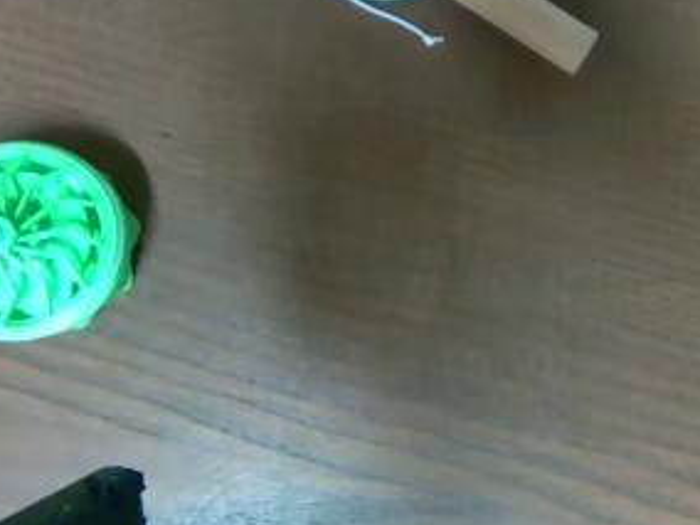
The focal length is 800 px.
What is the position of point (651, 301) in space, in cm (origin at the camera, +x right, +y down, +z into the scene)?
(9.6, 1.3, 24.4)

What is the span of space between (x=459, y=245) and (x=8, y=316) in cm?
12.2

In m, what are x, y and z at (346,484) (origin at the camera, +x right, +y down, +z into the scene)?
(0.000, 0.065, 0.243)

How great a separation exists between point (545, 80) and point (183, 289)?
0.128 m

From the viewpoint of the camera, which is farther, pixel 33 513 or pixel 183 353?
pixel 183 353

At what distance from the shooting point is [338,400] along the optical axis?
24.5cm

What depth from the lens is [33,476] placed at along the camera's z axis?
0.245 metres

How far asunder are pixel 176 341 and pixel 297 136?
6.9 centimetres

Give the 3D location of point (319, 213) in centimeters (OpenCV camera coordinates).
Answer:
(-0.8, -1.5, 24.9)

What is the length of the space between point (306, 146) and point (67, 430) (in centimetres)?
10.4

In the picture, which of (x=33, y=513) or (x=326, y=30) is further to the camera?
(x=326, y=30)

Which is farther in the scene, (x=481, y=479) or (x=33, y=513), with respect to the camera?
(x=481, y=479)

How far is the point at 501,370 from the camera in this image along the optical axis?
244mm

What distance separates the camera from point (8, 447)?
0.807ft

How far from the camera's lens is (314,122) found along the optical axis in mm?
250

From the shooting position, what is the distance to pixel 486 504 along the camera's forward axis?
9.50 inches

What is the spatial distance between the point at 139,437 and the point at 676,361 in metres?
0.162

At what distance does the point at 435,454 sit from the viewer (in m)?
0.243

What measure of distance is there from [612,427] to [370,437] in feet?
0.244

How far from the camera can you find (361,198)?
0.248 metres

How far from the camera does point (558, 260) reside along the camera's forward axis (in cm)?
24.6
